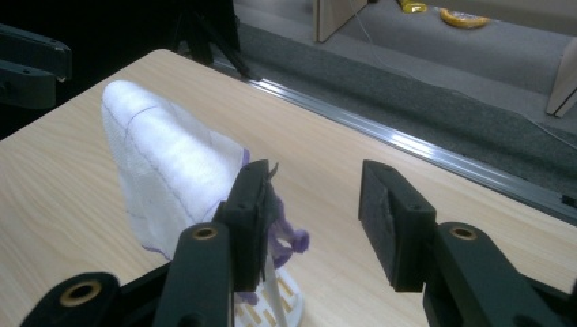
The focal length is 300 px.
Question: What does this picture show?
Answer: It shows an open black gripper over a wooden table beside a white fabric item with purple edging.

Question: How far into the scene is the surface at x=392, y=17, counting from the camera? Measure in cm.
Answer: About 184.8 centimeters.

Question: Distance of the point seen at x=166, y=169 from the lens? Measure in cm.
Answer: About 14.3 centimeters.

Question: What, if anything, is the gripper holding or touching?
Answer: The gripper's jaws are open, and its left finger is right by the white item with purple trim, though it's unclear whether they touch.

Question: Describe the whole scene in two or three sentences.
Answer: A dark two-fingered gripper reaches over a light wood-grain tabletop, where a white fabric item with purple trim stands by a pale slotted object. A metal rail runs along the table's far edge. Beyond it are a grey surface, a thin cable and some yellow items in the background.

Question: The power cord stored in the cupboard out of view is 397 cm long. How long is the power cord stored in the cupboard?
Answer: The power cord is 397 cm long.

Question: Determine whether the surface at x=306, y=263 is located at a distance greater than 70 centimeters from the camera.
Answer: Nope.

